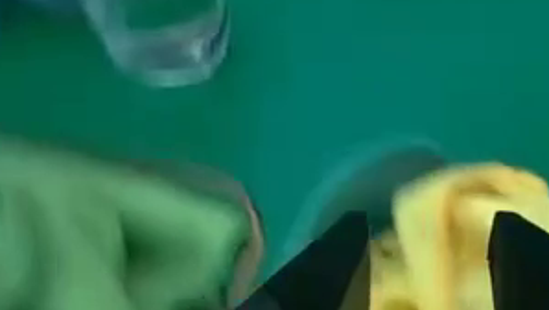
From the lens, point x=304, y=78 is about three hundred ninety-six millimetres away.
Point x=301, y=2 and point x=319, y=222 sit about one hundred sixty-six millimetres from each other.
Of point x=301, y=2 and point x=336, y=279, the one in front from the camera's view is point x=336, y=279.
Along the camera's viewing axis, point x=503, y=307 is ninety millimetres out.
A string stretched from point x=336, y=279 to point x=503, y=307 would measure thirty-two millimetres.
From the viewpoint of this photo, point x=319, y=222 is three hundred fifty millimetres away.
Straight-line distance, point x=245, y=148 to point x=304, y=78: sixty-three millimetres.
